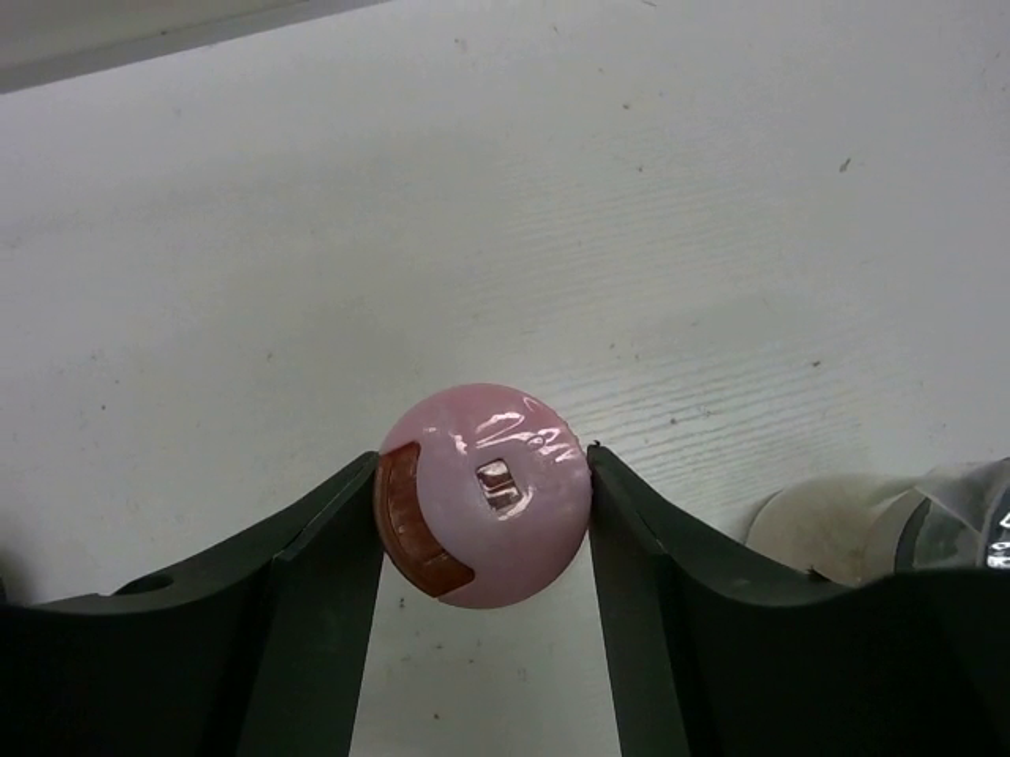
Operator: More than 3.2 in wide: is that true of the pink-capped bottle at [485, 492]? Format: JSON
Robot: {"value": false}
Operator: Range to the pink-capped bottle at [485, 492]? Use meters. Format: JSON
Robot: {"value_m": 0.129}
